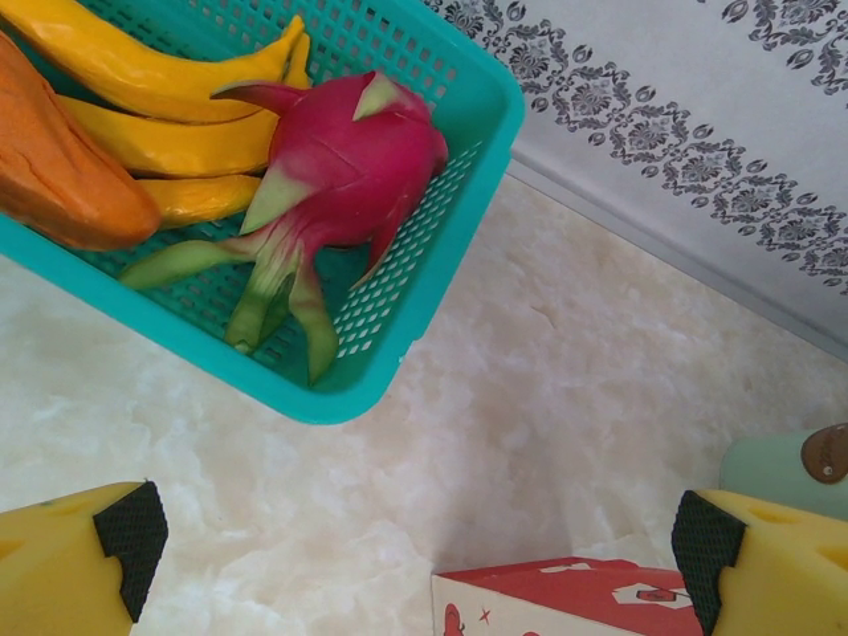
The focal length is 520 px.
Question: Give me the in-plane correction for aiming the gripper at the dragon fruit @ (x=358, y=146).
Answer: 33 mm left and 34 mm up.

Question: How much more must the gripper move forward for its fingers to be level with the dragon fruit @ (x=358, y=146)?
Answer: 222 mm from the fingertips.

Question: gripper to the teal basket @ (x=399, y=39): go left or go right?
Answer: Left!

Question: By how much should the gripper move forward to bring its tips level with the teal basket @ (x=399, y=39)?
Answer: That'd be 316 mm.

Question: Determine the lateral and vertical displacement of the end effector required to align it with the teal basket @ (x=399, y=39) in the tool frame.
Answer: Move 13 mm left and 90 mm up.

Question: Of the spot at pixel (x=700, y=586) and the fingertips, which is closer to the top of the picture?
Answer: The fingertips are closer to the top edge than the spot at pixel (x=700, y=586).

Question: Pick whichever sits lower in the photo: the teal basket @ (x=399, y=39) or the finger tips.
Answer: The finger tips are lower in the photo.

